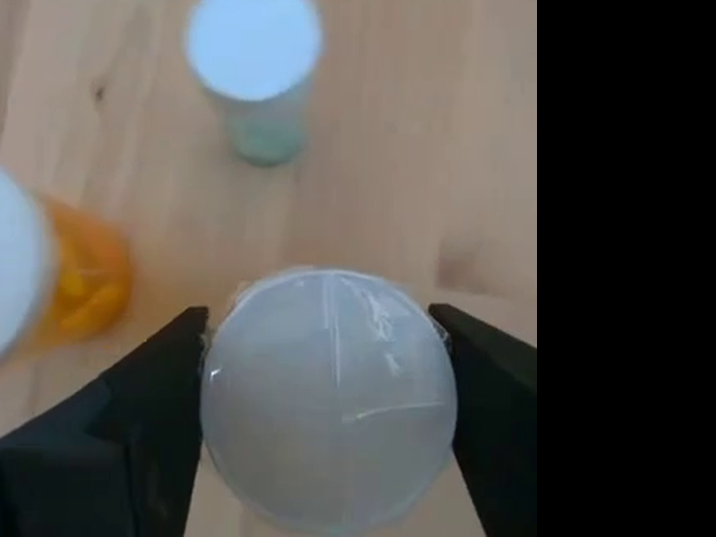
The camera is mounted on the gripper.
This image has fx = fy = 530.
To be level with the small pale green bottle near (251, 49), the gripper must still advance 0.005 m.
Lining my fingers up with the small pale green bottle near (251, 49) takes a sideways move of 0.015 m to the left.
